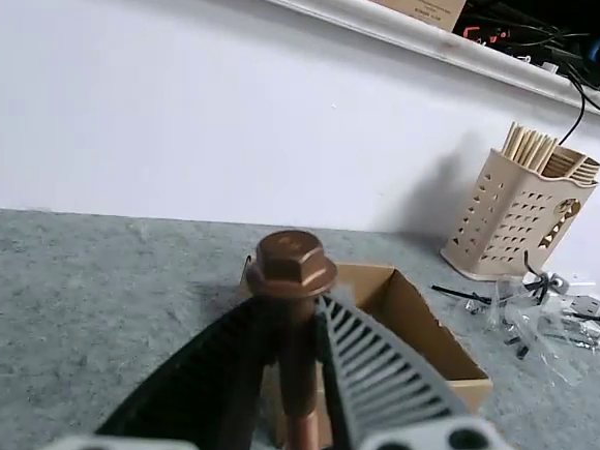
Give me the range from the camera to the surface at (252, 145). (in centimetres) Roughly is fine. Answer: 51 centimetres
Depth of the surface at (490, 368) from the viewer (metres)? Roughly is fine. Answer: 0.45 metres
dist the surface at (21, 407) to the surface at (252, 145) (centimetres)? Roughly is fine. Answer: 33 centimetres
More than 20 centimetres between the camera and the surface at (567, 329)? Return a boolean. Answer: true
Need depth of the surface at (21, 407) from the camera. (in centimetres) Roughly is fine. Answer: 26 centimetres
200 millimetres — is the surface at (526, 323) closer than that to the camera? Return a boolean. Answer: false
